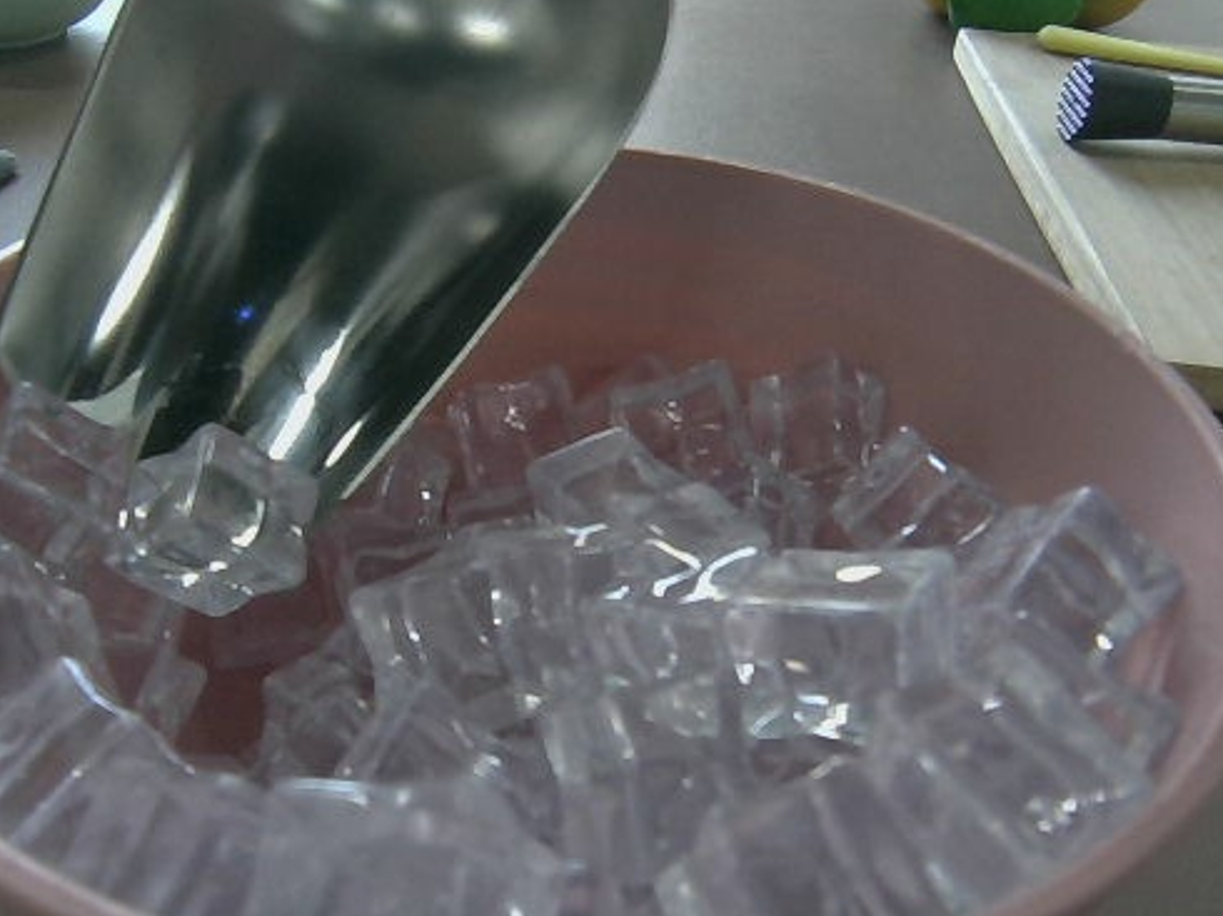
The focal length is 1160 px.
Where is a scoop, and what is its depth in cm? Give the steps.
Pixel: (350, 111)
Edge pixels: (105, 49), (542, 246)
Span in pixels = sqrt((542 - 105)^2 + (246 - 49)^2) = 479 px
Real span: about 8.3 cm
Depth = focal length * real span / span in pixels = 1160 * 8.3 / 479 = 20.1 cm
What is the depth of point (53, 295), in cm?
19.4
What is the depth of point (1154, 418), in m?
0.19
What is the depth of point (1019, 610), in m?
0.17
